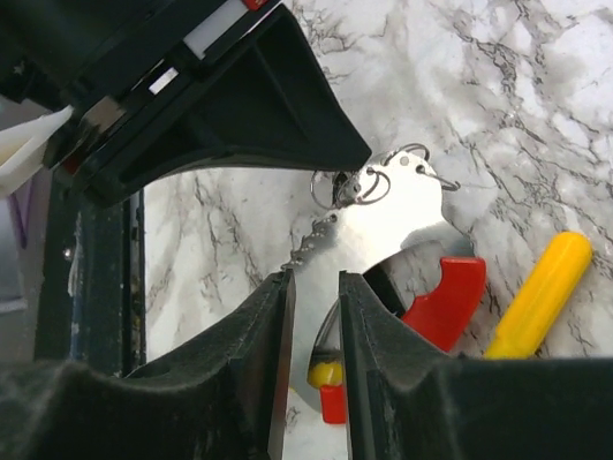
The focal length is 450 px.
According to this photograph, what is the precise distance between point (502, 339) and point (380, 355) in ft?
0.442

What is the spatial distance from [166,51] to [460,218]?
16.2cm

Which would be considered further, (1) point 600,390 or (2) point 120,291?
(2) point 120,291

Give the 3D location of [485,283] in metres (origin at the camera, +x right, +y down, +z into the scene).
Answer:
(0.087, 0.026, 0.216)

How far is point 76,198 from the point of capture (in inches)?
19.02

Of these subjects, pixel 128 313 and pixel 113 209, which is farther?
pixel 113 209

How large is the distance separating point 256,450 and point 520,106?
0.711 feet

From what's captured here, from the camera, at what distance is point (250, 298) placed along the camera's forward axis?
0.391 feet

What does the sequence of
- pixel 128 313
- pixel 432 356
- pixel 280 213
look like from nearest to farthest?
1. pixel 432 356
2. pixel 280 213
3. pixel 128 313

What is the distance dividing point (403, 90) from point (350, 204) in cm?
10.4

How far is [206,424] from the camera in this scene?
6.2 cm

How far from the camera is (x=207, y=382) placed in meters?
0.063

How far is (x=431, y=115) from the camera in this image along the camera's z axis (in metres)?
0.263

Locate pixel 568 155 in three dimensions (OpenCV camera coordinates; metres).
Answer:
(0.127, -0.036, 0.210)

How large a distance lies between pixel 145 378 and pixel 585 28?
0.864 ft

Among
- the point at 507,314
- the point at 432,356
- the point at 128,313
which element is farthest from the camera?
the point at 128,313

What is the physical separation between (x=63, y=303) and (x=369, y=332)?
0.421 metres

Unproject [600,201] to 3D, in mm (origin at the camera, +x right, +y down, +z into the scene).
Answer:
(134, -13, 196)

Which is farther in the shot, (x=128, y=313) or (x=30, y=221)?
(x=30, y=221)

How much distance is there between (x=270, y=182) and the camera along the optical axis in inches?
12.82

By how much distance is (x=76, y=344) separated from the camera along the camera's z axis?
0.405 meters

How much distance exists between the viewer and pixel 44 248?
1.613 feet

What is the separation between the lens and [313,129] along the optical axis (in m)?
0.202
